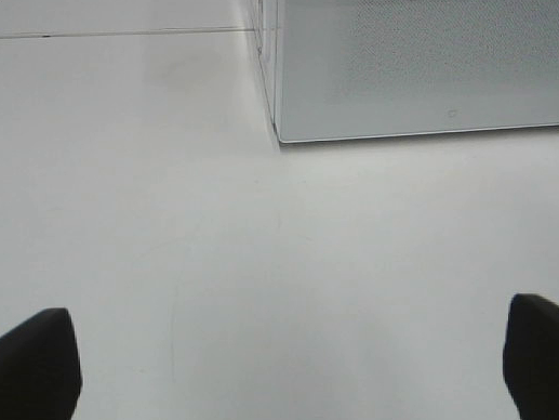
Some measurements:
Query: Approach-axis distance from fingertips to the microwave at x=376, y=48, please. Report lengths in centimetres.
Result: 28.3 centimetres
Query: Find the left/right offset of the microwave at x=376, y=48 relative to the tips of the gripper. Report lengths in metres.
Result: right 0.067 metres
